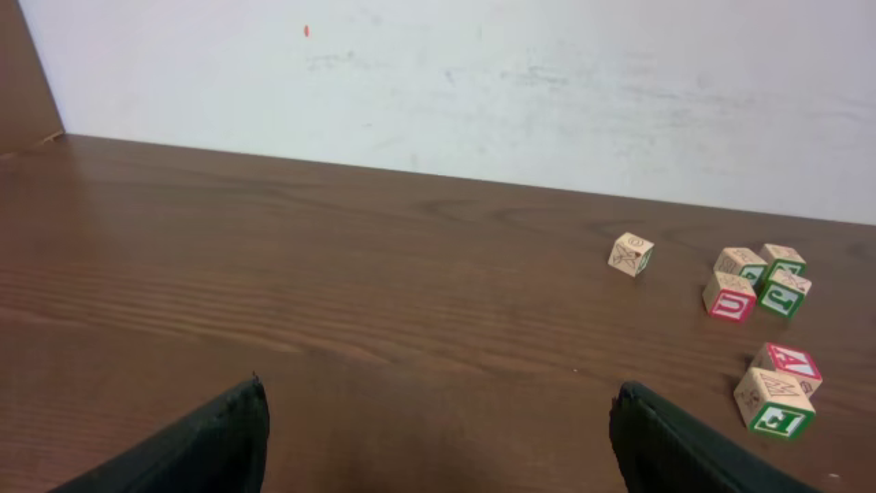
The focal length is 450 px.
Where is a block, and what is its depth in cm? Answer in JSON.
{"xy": [776, 410], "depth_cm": 28.6}
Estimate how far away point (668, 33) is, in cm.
50.5
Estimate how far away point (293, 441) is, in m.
0.26
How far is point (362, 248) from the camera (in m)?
0.44
